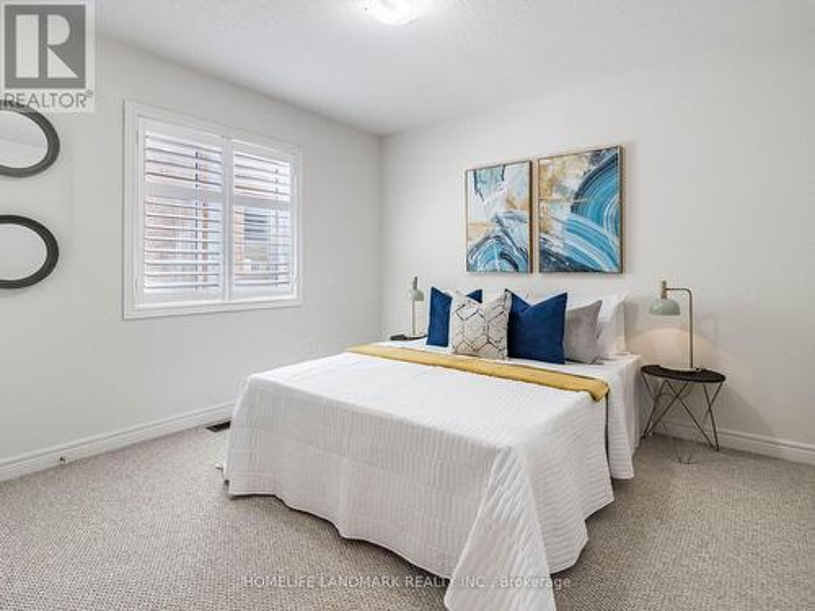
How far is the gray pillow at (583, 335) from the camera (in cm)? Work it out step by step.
Edge pixels: (583, 304), (582, 363)
Actual span: about 37.3 cm
Apparent span = sqrt((583 - 582)^2 + (363 - 304)^2) = 59 px
Focal length: about 440 px
Distance from the camera = focal length * actual span / apparent span = 440 * 37.3 / 59 = 278.2 cm
